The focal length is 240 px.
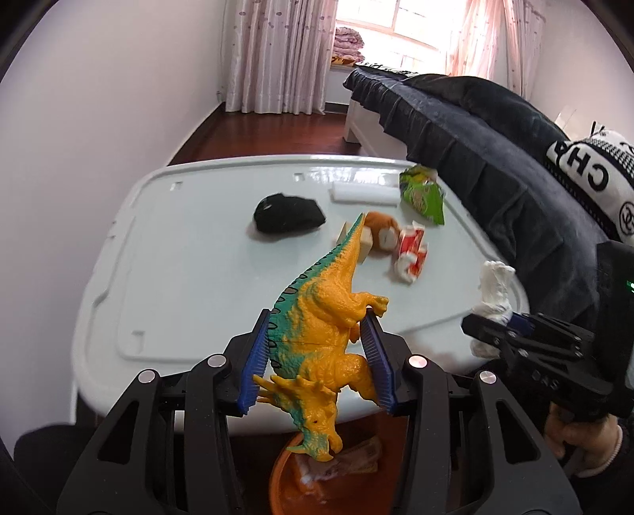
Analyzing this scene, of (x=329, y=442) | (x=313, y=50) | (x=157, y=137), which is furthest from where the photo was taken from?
(x=313, y=50)

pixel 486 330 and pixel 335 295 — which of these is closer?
pixel 335 295

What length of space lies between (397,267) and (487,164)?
324mm

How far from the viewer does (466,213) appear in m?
0.421

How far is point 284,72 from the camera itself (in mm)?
1480

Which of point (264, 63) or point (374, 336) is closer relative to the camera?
point (374, 336)

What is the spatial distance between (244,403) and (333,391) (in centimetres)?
3.6

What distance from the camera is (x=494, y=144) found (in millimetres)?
386

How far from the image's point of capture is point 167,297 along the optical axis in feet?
0.785

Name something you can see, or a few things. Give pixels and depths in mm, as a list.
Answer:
- brown plush toy (382, 229): 307 mm
- black sock (289, 212): 300 mm

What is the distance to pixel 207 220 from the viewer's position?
0.330 meters

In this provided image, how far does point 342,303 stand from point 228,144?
155.7cm

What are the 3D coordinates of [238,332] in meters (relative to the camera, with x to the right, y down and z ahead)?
(-0.082, 0.075, 0.230)

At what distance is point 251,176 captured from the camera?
415 millimetres

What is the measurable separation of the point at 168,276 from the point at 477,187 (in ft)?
1.845

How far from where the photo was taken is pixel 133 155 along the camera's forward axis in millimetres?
633

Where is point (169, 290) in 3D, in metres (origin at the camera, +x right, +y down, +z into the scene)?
(-0.176, 0.038, 0.246)

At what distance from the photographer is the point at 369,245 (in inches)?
11.66
